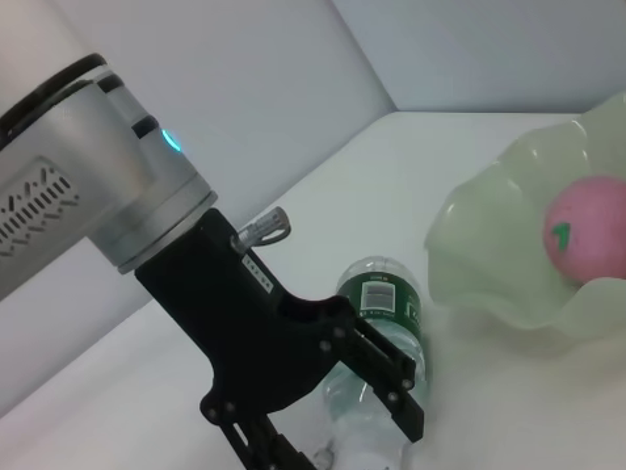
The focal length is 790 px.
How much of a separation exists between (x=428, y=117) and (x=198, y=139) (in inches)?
10.22

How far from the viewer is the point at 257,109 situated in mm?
921

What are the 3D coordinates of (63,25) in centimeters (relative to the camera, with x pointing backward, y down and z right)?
(-34.3, -8.9, -10.5)

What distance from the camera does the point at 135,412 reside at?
0.686 meters

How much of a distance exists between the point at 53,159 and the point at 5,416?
60.5 centimetres

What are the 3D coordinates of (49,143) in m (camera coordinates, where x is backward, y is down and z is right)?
(-0.322, -0.036, -0.104)

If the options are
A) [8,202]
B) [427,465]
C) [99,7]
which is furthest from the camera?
[99,7]

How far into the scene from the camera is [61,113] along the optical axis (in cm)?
32.0

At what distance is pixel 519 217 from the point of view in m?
0.520

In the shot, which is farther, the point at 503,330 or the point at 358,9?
the point at 358,9

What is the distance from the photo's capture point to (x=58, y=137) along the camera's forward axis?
12.65 inches

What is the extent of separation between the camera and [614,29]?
0.600m

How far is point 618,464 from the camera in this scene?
1.196 feet

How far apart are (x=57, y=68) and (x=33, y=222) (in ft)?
0.208

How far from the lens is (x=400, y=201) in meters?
0.738

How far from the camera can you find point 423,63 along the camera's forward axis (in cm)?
84.7

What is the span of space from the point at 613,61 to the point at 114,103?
17.18 inches

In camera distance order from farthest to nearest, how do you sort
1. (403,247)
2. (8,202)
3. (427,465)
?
(403,247) > (427,465) > (8,202)

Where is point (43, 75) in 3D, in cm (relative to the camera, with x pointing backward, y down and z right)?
(-32.7, -6.4, -10.8)

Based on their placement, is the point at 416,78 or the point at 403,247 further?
the point at 416,78

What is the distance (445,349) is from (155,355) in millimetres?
349

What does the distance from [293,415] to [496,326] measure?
15.4 cm

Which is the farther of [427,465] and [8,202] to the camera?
[427,465]
